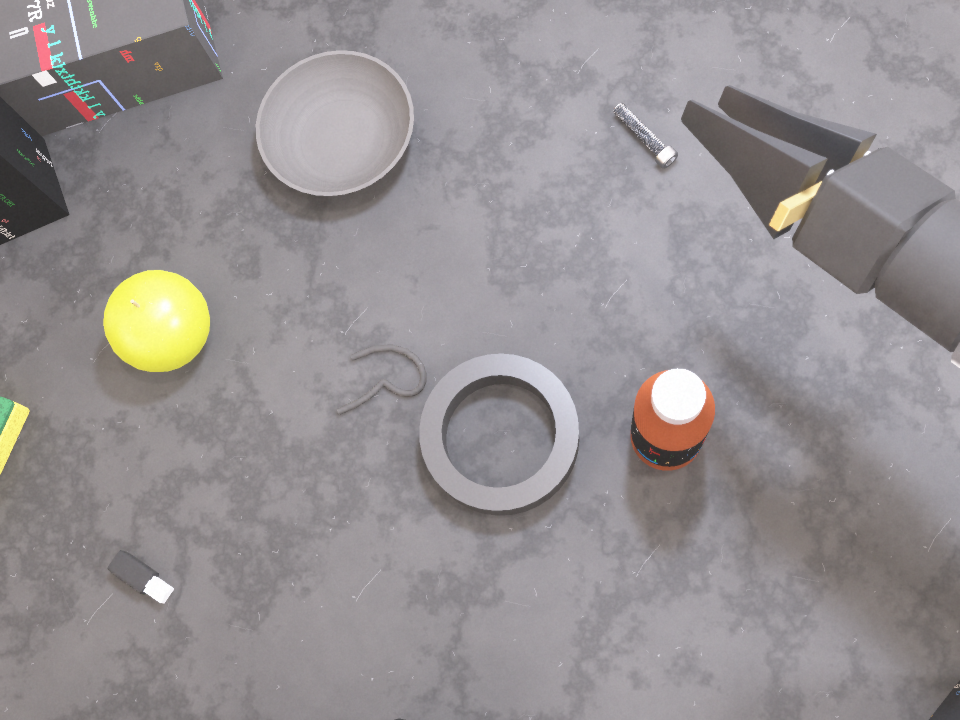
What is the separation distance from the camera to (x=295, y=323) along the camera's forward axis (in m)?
0.775

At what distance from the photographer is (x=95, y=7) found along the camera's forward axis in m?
0.777

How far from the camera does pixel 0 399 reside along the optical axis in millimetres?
753

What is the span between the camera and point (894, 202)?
0.493m

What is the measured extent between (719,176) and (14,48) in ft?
1.687

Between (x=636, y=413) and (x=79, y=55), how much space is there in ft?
1.538

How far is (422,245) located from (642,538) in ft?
0.852

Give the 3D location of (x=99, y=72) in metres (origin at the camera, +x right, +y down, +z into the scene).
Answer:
(-0.278, -0.210, 0.787)

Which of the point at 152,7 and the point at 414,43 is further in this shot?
the point at 414,43

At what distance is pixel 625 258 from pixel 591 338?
0.209 feet

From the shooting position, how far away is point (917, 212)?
0.491 m

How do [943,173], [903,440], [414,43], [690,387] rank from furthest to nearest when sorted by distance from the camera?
[414,43] → [943,173] → [903,440] → [690,387]

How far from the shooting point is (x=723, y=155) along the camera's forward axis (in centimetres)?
54.5

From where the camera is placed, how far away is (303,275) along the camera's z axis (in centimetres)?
78.4

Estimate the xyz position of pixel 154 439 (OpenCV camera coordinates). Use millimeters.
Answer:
(-230, 56, 762)

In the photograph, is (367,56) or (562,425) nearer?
(562,425)

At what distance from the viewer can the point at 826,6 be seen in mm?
800
